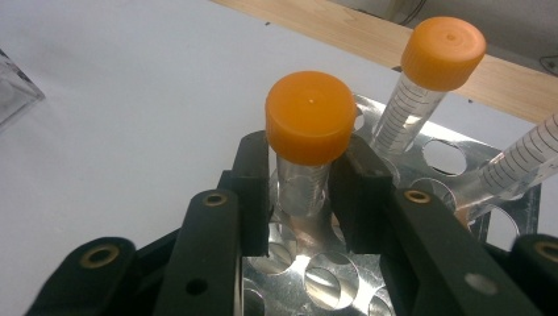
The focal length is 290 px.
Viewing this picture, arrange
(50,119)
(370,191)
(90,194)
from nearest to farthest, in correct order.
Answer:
(370,191), (90,194), (50,119)

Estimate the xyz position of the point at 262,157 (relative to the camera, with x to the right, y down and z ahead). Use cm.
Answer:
(-0.5, 0.0, 8.3)

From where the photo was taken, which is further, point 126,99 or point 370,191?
point 126,99

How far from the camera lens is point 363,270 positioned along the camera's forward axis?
100mm

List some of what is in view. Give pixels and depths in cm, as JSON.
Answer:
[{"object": "orange-capped tube", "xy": [307, 149], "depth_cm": 5.5}]

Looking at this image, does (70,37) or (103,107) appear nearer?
(103,107)

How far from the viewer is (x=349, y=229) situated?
8.3 cm

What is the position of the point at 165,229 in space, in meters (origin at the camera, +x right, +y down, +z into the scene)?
(-0.072, 0.045, 0.180)

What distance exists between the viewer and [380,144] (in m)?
0.12

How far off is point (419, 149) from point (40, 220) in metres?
0.23

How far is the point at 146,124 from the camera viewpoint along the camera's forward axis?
223mm

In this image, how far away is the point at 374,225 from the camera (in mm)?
79

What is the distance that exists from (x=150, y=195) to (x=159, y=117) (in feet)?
0.22

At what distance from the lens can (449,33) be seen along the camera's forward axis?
8.3cm

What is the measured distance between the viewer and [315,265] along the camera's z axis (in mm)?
101

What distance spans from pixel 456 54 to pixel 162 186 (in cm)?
18.1

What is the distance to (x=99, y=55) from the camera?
0.26 metres

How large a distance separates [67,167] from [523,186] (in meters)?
0.26
